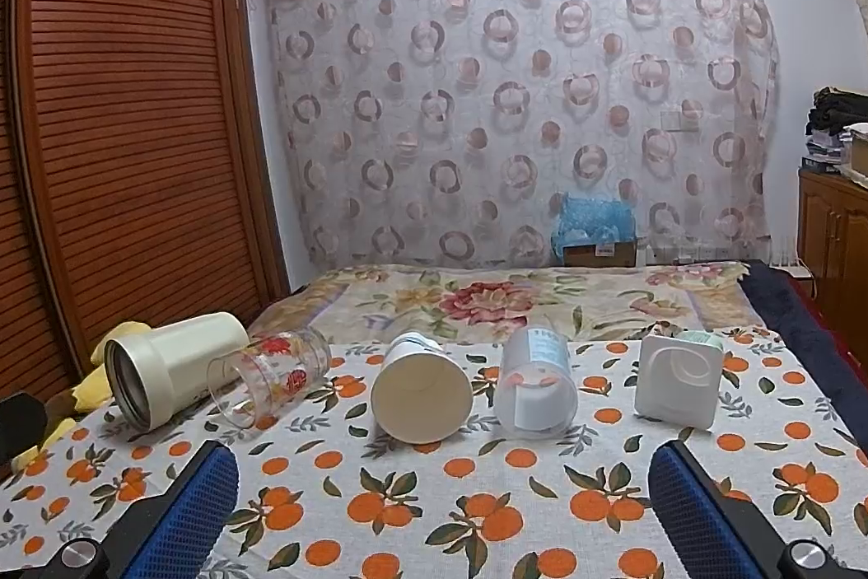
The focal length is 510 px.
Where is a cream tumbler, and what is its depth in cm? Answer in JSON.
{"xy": [172, 366], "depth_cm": 40.1}
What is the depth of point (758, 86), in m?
1.722
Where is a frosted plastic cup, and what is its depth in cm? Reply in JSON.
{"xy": [534, 383], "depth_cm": 33.9}
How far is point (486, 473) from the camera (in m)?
0.320
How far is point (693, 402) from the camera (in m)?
0.325
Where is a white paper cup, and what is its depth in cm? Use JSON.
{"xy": [419, 383], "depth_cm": 34.9}
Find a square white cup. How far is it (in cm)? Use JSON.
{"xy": [679, 381], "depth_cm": 33.0}
